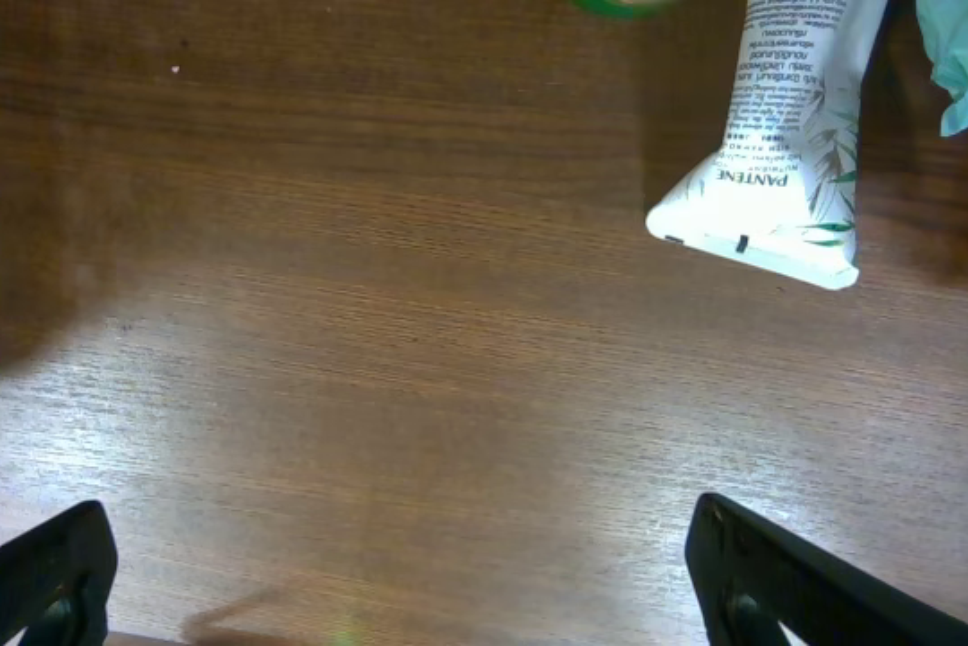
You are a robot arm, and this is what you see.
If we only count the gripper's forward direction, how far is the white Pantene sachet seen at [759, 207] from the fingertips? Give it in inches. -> 5.2
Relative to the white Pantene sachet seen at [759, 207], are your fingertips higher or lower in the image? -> lower
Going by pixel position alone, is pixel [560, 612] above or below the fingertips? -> below
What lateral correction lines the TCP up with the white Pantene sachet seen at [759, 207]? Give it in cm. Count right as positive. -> +12.6
